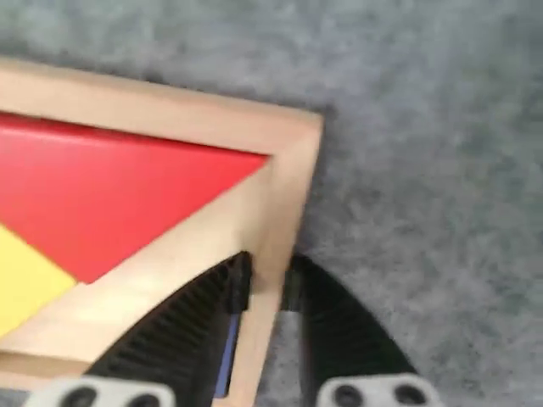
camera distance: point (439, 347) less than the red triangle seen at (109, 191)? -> no
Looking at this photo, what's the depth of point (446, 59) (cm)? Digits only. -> 9.1
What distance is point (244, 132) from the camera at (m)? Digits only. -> 0.096
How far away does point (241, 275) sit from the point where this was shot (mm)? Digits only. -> 111
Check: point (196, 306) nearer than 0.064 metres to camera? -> no
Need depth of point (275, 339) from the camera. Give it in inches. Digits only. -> 5.7
